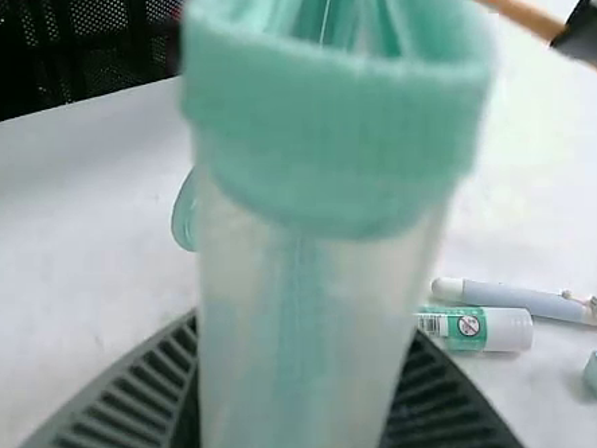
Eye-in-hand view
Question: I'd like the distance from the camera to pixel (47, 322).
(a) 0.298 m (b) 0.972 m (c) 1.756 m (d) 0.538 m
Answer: (a)

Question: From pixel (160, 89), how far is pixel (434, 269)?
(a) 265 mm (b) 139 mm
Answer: (a)

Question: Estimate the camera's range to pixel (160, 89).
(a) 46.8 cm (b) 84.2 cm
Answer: (a)

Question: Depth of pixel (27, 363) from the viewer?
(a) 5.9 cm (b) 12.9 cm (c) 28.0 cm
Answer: (c)

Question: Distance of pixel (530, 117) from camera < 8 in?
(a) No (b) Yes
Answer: (a)

